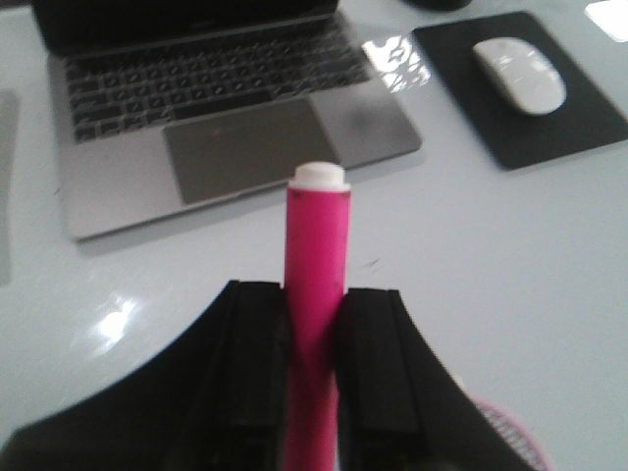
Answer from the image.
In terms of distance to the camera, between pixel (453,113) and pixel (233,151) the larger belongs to pixel (453,113).
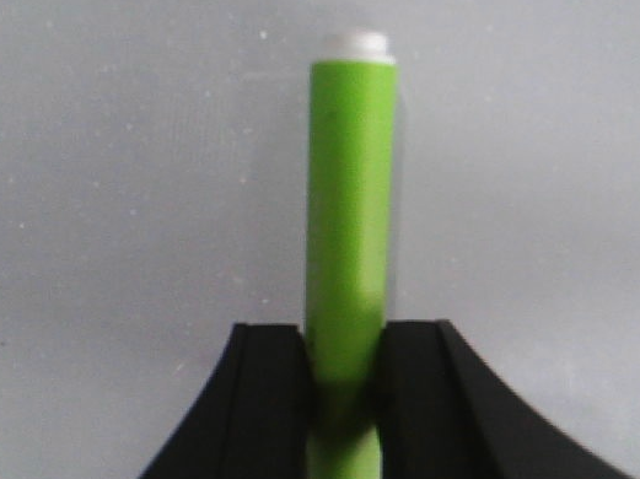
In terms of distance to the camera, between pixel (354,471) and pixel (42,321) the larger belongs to pixel (42,321).
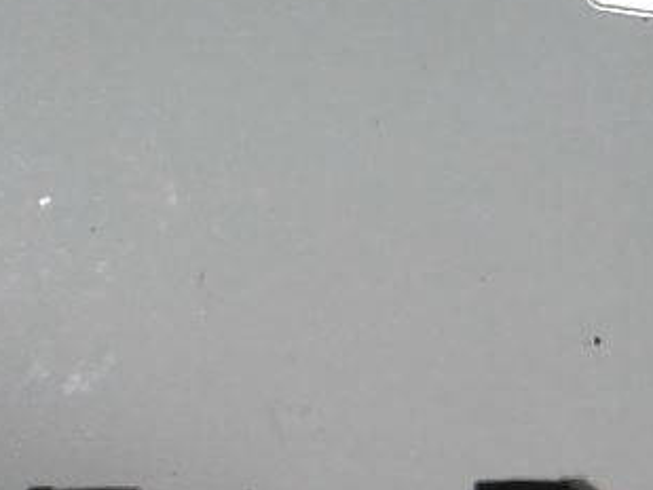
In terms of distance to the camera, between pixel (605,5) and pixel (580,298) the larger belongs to pixel (605,5).
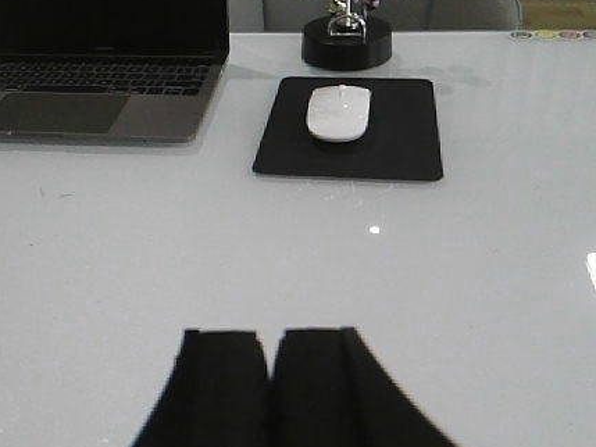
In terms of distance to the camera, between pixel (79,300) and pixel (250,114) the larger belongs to pixel (250,114).
